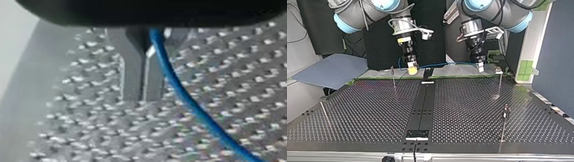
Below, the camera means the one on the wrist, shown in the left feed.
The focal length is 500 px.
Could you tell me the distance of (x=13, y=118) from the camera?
0.450 metres

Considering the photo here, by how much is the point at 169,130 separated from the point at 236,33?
11.4cm

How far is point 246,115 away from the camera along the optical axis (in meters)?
0.424

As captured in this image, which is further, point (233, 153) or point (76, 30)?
point (76, 30)

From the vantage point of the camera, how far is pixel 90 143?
1.408 feet

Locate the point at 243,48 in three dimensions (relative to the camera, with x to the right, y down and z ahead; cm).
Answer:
(9.0, -3.0, 45.6)

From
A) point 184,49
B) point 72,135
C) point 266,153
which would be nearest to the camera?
point 266,153

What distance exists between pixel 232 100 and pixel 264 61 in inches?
1.92

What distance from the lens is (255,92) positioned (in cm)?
43.3

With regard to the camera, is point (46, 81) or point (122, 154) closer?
point (122, 154)

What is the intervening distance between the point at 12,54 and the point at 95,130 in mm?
155

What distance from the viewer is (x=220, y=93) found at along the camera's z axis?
0.437 metres

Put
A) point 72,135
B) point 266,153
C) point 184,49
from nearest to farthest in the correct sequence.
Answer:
point 266,153
point 72,135
point 184,49

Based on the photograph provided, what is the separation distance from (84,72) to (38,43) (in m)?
0.062

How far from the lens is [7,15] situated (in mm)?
560

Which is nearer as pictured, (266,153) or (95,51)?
(266,153)

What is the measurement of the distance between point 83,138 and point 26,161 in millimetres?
52

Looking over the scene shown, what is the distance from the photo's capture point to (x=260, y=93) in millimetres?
433

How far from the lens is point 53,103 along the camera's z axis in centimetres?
45.3

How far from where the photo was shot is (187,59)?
45.8 centimetres

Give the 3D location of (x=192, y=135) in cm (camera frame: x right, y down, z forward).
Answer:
(4.1, 4.5, 42.1)

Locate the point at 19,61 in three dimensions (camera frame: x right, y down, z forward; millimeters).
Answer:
(-122, -19, 482)

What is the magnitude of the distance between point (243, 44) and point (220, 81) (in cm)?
4.2
